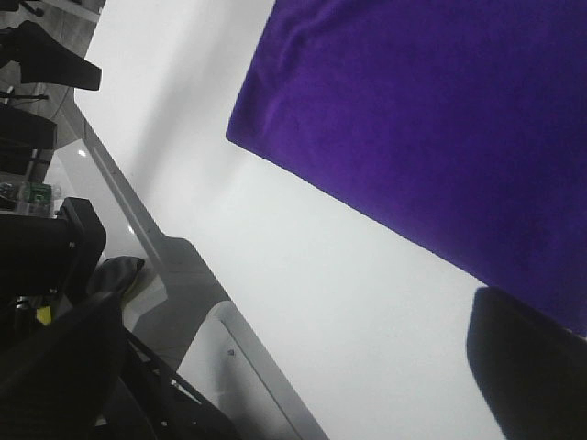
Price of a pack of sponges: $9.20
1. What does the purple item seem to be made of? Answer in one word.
Fabric
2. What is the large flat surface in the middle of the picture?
It looks like the top of a white table.
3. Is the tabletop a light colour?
Yes, the tabletop is white.
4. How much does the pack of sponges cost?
The pack of sponges costs $9.20.
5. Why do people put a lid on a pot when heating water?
A lid keeps the heat in so the water boils faster.
6. How far is the towel at pixel x=440, y=119 from where the fingertips are, in m? Leave out the unit.
0.186
